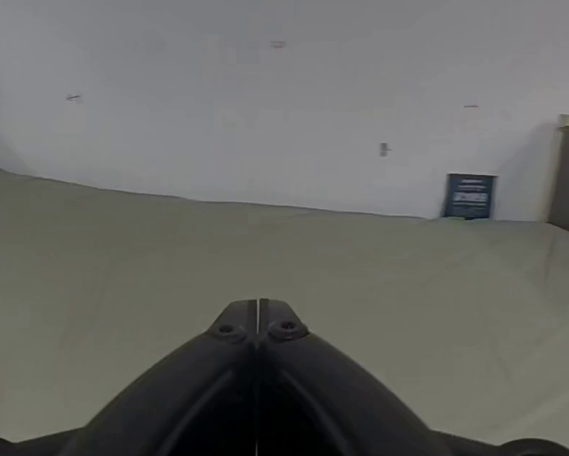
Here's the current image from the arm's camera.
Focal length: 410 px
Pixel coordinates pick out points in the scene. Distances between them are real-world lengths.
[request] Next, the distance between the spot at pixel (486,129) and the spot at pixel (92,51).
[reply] My estimate is 1.274 m.
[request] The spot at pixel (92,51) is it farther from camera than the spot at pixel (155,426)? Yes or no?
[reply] yes
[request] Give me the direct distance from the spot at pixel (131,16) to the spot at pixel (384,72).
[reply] They're about 0.771 m apart.
